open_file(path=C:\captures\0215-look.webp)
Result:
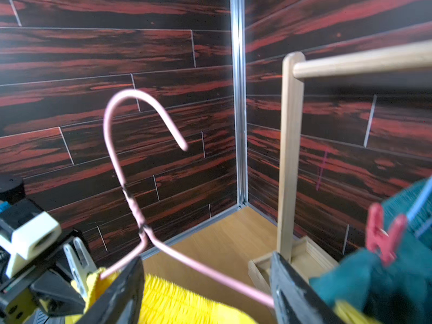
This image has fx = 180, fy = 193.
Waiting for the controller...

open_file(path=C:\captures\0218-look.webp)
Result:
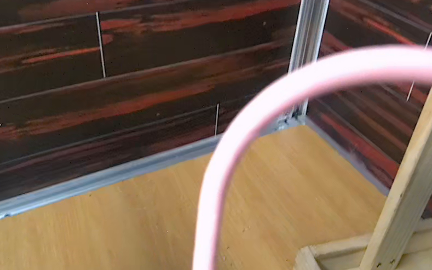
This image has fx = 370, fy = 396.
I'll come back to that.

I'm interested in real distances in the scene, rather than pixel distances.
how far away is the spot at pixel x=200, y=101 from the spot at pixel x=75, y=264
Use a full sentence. The real-world distance between the spot at pixel x=75, y=264 and the spot at pixel x=200, y=101 is approximately 366 millimeters.
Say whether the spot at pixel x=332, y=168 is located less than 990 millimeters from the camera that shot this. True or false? True
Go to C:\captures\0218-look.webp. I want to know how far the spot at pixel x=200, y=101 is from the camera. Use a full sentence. Relative to the camera, the spot at pixel x=200, y=101 sits at a depth of 751 millimeters.
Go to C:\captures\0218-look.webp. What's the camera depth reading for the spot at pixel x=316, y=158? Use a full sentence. From where the picture was taken, the spot at pixel x=316, y=158 is about 739 millimeters away.
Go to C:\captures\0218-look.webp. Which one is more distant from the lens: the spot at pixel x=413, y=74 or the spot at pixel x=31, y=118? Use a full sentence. Of the spot at pixel x=413, y=74 and the spot at pixel x=31, y=118, the more distant from the viewpoint is the spot at pixel x=31, y=118.
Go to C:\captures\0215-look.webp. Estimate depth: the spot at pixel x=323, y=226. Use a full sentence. From where the picture was taken, the spot at pixel x=323, y=226 is about 643 millimeters away.
